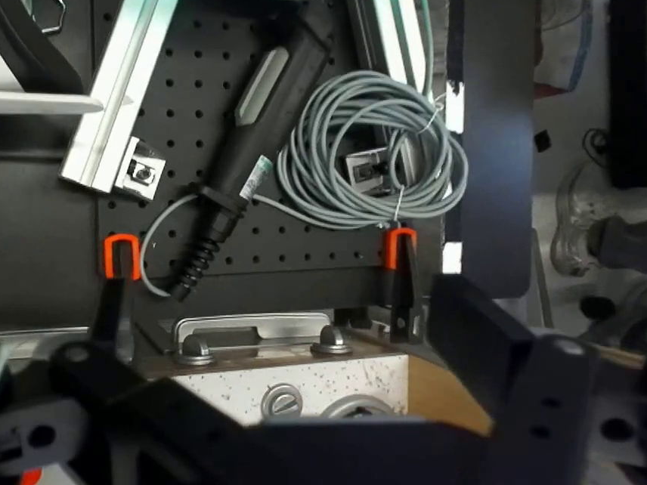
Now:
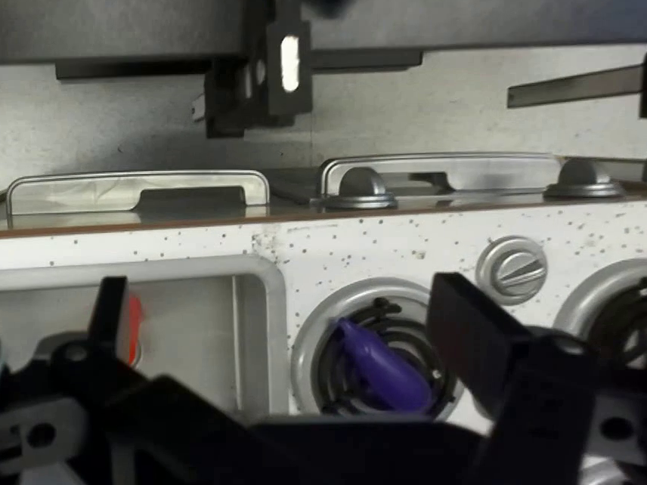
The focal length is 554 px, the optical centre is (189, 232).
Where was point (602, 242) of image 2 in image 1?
[334, 385]
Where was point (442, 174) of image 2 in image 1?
[254, 327]
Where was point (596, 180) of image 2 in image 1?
[336, 342]
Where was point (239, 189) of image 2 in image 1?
hidden
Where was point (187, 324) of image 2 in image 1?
hidden
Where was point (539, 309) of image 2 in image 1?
hidden
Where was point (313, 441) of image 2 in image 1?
on the gripper
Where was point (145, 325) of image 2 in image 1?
hidden
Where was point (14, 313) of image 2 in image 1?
out of view
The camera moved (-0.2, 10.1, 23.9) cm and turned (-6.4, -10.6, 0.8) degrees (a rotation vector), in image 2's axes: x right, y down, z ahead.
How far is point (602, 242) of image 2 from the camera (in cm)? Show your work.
Match in image 1: (334, 385)
Lens distortion: small
With the camera's turn undone = (334, 385) rotated by (6.4, 10.6, -0.8) degrees = (447, 325)
Disparity in x = 447 − 602 = -155 px
Pixels from centre = 447 − 189 = 258 px
Depth = (focal length × move right − pixels from centre × move ahead) / disparity = (554 × (-0.2) − 258 × 23.9) / (-155) = (-110.8 − 6166.2) / (-155) = -6277 / (-155) = 40.5 cm
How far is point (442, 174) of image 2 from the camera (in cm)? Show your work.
Match in image 1: (254, 327)
Lens distortion: small
With the camera's turn undone = (254, 327) rotated by (6.4, 10.6, -0.8) degrees = (361, 265)
Disparity in y = 265 − 174 = 91 px
Pixels from centre = 265 − 232 = 33 px
Depth = (focal length × move down − pixels from centre × move ahead) / disparity = (554 × 10.1 − 33 × 23.9) / 91 = (5595.4 − 788.7) / 91 = 4806.7 / 91 = 52.8 cm
